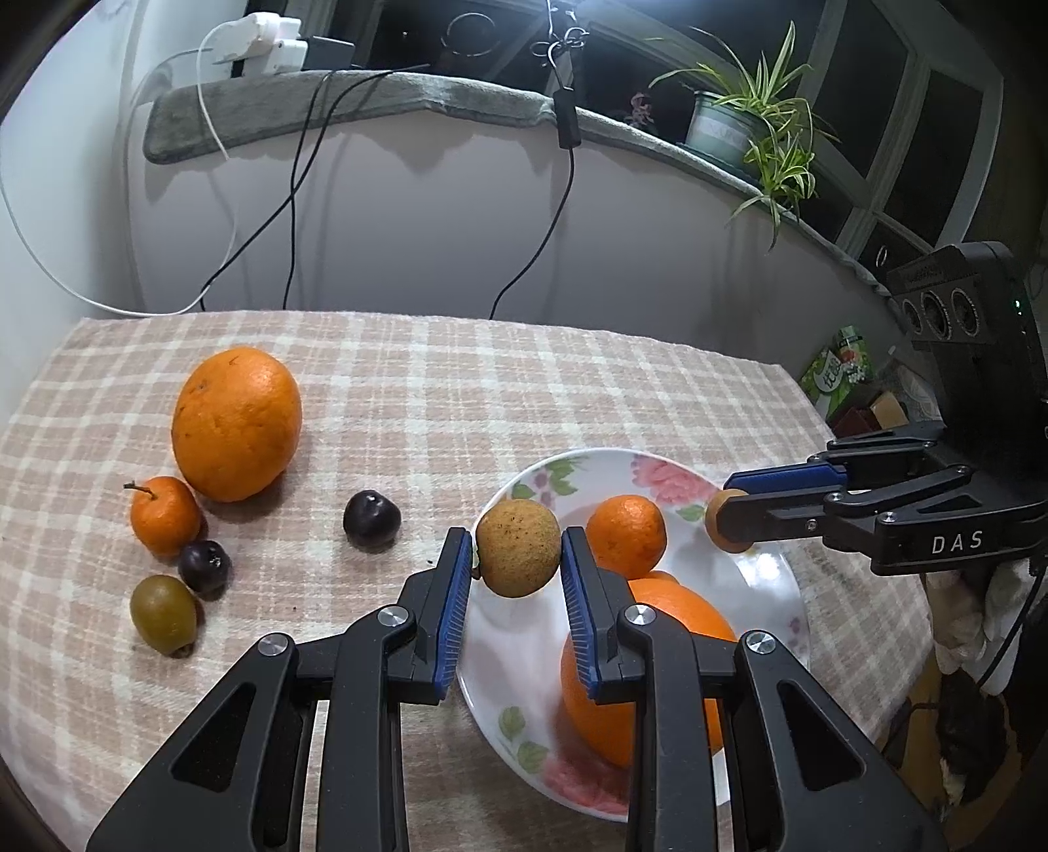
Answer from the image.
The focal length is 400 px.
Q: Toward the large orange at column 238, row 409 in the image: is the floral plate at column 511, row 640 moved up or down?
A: Up
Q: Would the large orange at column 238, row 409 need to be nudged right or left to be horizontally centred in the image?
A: Right
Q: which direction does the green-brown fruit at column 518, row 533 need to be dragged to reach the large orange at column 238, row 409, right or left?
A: Left
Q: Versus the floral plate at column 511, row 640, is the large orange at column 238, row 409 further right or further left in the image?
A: Left
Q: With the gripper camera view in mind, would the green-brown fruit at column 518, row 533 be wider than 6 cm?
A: No
